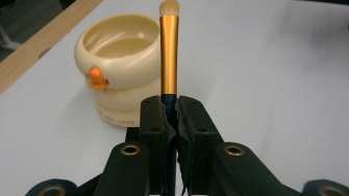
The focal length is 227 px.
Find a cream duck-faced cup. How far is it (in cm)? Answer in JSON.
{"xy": [121, 67], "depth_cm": 20.5}
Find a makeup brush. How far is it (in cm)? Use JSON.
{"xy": [169, 51], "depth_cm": 10.9}
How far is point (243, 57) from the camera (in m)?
0.339
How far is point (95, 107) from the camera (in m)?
0.307
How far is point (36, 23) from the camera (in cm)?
174.6
